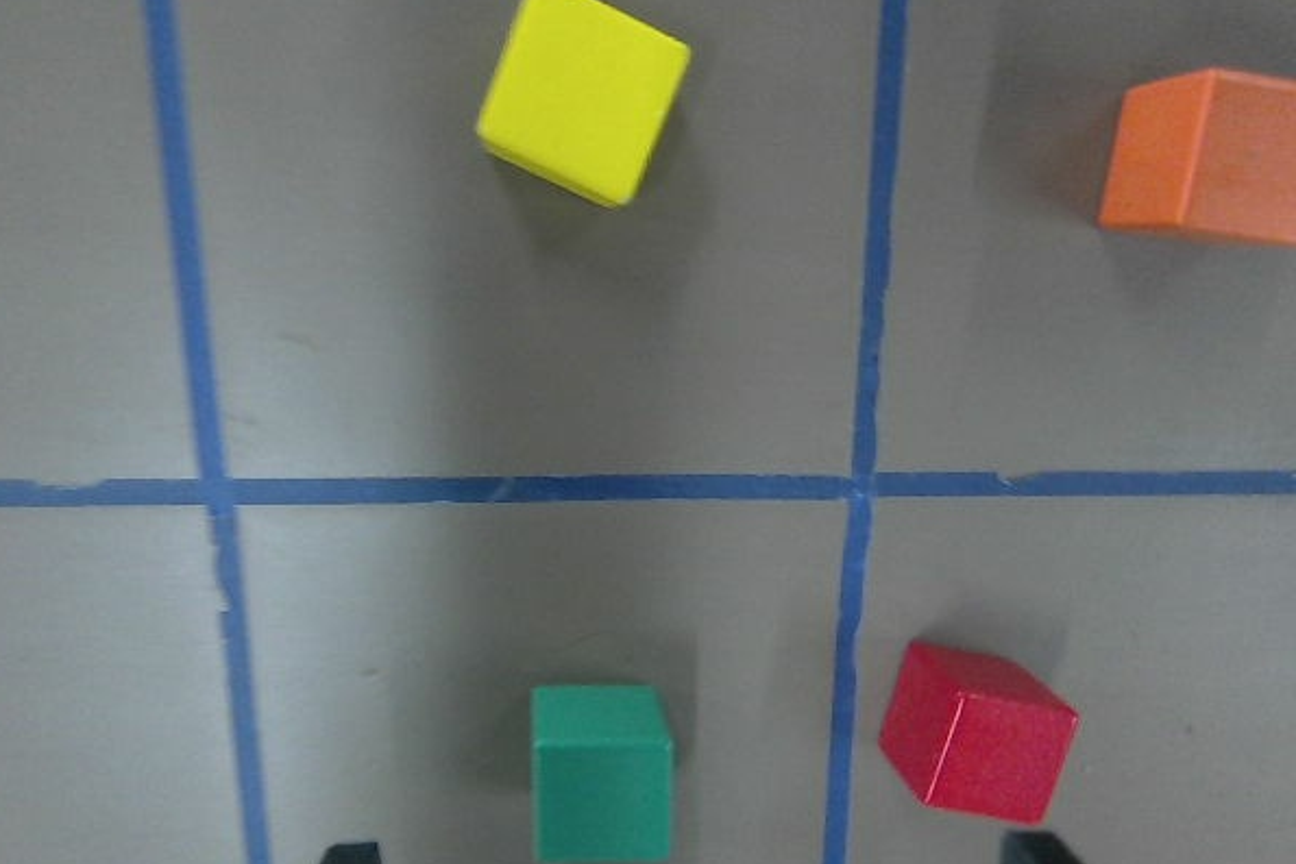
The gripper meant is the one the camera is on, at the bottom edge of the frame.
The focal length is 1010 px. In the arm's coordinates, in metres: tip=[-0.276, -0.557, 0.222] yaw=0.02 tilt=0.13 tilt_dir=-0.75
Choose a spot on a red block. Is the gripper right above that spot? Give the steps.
Red block: at (974, 734)
Spot straight below the gripper: (586, 530)
Gap right in the picture ≈ 0.136 m
Gap up in the picture ≈ -0.071 m
Picture right, in the arm's axes = (cos(yaw), sin(yaw)) = (cos(0.02), sin(0.02)) = (1.000, 0.020)
Picture up, in the arm's axes = (-sin(yaw), cos(yaw)) = (-0.020, 1.000)
Move = gap right × picture right + gap up × picture up = 0.136 × (1.000, 0.020) + (-0.071) × (-0.020, 1.000) = (0.137, -0.068) m
Goal = tip + move = (-0.276, -0.557) + (0.137, -0.068) = (-0.139, -0.625) m
Length of the move = √(0.137² + (-0.068)²) = 0.153 m
Lined up (within 0.02 m)? 0.153 ≥ 0.02, so no
